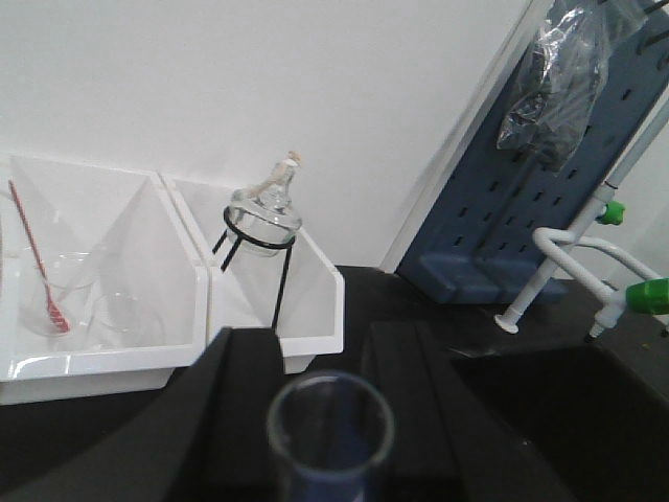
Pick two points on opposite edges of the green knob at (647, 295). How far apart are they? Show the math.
Physical size ≈ 3.8 cm
Opposite edges: (647, 281), (647, 313)
Apparent size = 313 - 281 = 32 px
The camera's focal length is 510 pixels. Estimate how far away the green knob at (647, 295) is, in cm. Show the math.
Distance = focal length * physical size / apparent size = 510 * 3.8 / 32 = 60.6 cm
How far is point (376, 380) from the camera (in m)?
0.099
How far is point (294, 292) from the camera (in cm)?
59.1
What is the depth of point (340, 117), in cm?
66.9
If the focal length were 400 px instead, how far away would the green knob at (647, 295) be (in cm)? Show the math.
Distance = focal length * physical size / apparent size = 400 * 3.8 / 32 = 47.5 cm
